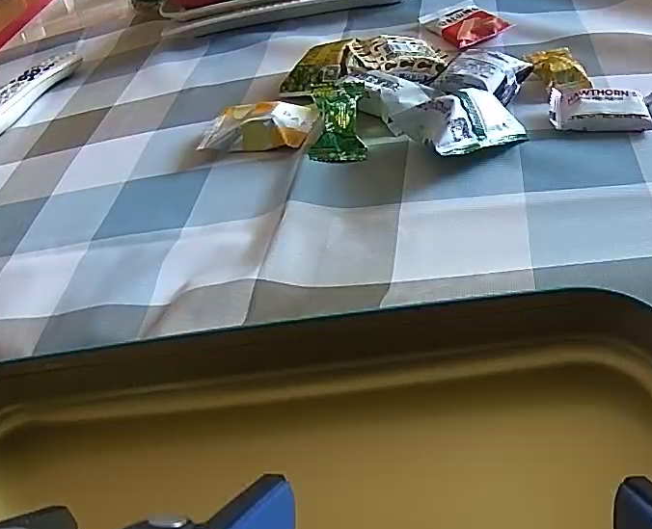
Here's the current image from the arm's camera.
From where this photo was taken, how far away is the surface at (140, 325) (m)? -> 0.351 meters
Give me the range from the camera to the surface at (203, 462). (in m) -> 0.268 meters
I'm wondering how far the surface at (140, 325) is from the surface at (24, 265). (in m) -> 0.126 meters
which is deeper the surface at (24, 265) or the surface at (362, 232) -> the surface at (24, 265)
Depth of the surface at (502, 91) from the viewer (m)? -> 0.424 meters
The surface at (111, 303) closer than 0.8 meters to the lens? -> yes
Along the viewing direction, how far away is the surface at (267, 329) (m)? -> 0.263 meters
